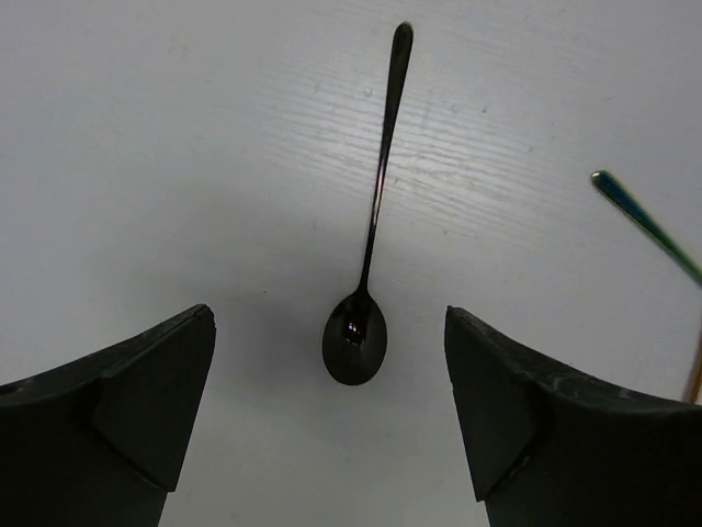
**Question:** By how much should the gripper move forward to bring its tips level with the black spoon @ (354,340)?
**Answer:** Approximately 47 millimeters

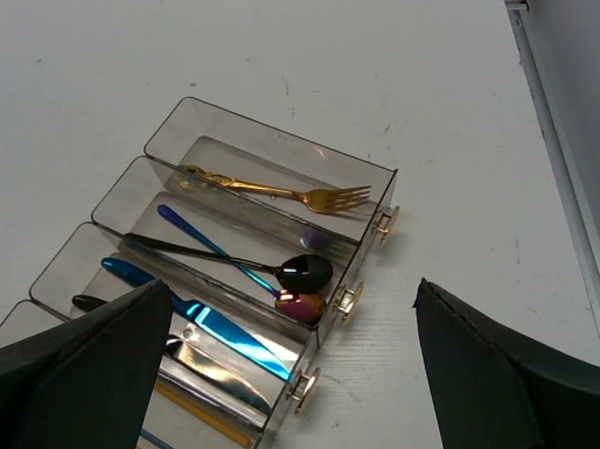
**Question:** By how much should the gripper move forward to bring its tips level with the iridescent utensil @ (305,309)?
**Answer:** Approximately 119 millimeters

